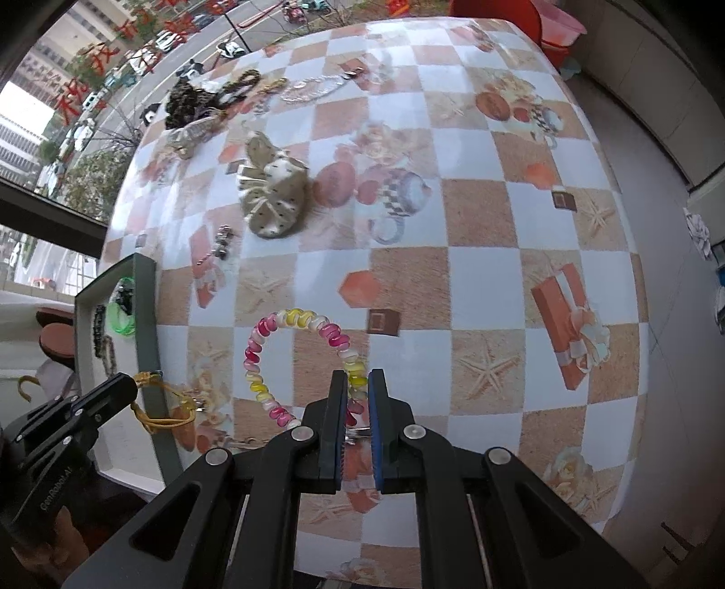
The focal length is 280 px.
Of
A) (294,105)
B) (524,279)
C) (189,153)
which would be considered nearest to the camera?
(524,279)

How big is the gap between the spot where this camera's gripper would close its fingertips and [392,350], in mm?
87

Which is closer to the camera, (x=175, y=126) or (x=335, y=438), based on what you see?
(x=335, y=438)

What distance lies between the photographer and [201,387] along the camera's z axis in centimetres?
24.6

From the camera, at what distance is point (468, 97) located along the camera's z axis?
22.7cm

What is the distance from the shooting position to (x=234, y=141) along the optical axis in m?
0.288

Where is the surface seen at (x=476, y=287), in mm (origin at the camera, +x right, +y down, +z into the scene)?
(94, -17, 204)

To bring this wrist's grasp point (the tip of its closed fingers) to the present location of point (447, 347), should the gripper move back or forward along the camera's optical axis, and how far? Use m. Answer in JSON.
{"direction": "forward", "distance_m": 0.074}

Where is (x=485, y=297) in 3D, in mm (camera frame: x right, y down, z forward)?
(101, -9, 201)

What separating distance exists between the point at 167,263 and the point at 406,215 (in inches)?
10.94

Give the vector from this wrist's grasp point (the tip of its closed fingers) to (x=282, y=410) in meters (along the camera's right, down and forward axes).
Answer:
(-0.040, 0.017, 0.007)

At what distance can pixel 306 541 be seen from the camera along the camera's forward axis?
0.653 feet

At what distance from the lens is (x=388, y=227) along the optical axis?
0.226 meters

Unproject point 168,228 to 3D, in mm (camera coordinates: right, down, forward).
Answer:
(-242, -104, 290)

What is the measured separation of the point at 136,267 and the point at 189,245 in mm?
74

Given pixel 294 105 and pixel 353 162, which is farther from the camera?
pixel 294 105

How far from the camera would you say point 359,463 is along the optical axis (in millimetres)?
204

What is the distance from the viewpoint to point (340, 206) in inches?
9.40

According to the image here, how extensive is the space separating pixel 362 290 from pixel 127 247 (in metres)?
0.364

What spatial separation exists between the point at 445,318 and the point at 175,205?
350mm

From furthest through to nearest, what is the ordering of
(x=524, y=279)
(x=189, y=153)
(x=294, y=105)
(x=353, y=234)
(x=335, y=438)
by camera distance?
(x=189, y=153)
(x=294, y=105)
(x=353, y=234)
(x=524, y=279)
(x=335, y=438)

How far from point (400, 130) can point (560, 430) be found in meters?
0.316

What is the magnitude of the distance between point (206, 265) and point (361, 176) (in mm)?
182

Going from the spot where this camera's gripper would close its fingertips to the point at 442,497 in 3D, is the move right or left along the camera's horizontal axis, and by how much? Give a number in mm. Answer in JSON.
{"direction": "right", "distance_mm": 19}

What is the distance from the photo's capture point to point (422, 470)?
0.213ft

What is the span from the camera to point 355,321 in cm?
22.1

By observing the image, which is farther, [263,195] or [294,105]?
[294,105]
